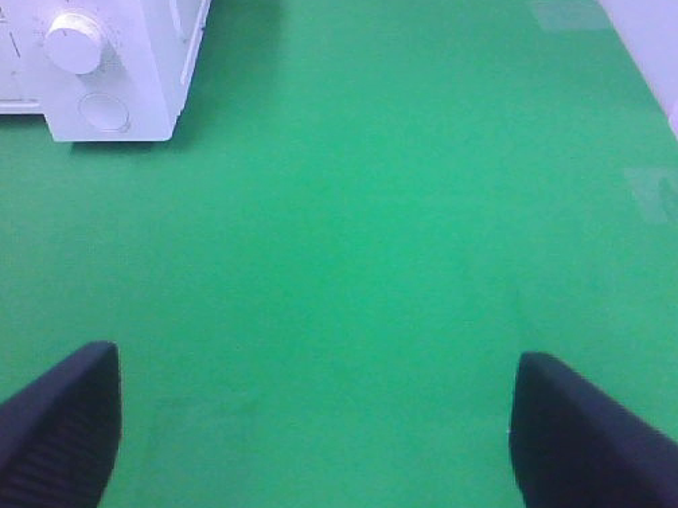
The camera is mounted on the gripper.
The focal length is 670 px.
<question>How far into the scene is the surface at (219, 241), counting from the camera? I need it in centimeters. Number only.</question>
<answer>47.1</answer>
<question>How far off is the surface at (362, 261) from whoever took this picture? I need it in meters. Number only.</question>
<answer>0.460</answer>
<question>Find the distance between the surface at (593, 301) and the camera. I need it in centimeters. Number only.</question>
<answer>44.0</answer>
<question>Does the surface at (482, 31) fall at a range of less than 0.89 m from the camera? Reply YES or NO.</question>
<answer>YES.</answer>
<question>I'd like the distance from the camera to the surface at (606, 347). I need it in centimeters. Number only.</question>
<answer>41.8</answer>
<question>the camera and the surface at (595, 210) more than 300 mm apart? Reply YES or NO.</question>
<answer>YES.</answer>
